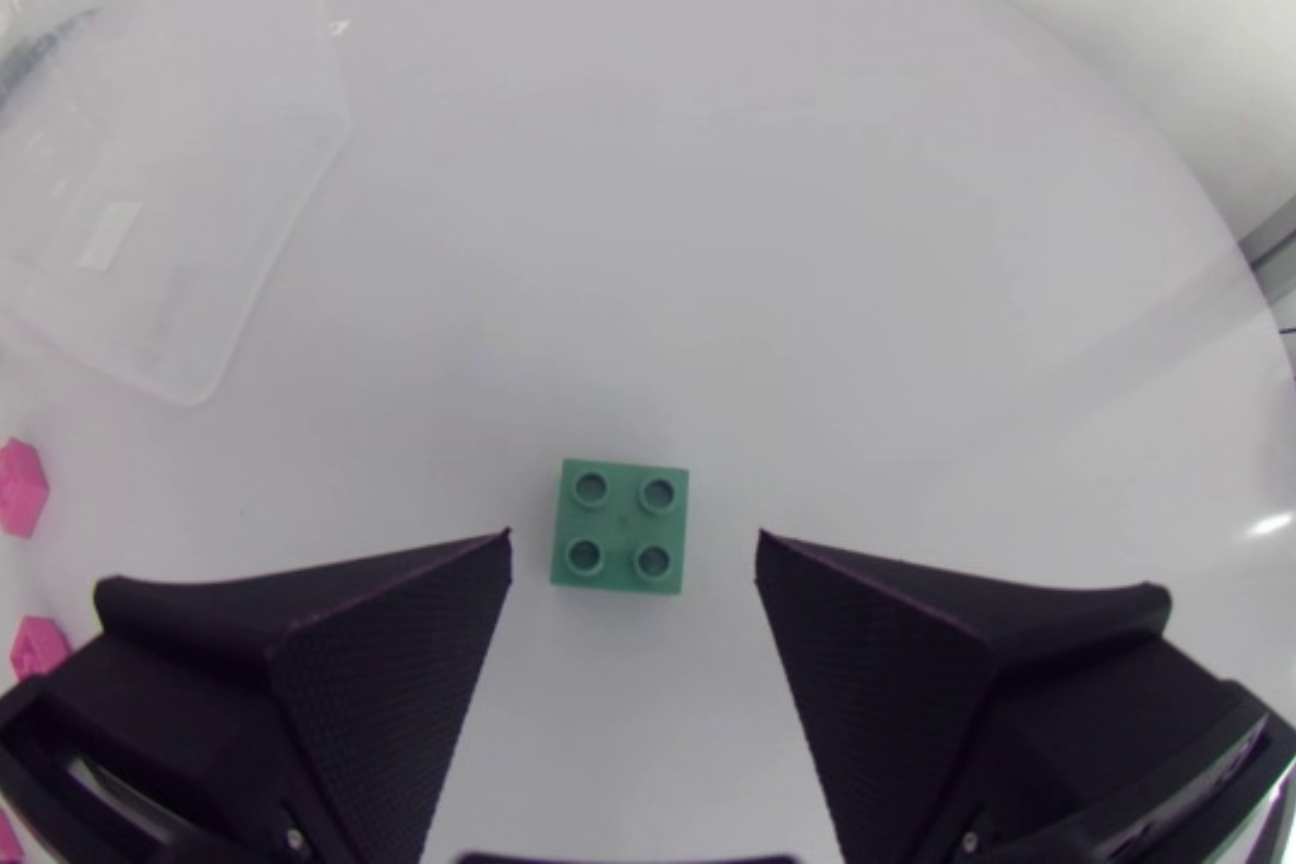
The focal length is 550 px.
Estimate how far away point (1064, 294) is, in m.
0.188
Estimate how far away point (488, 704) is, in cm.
12.7
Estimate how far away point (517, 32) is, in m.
0.214
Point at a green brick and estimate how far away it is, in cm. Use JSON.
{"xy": [622, 529], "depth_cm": 12.9}
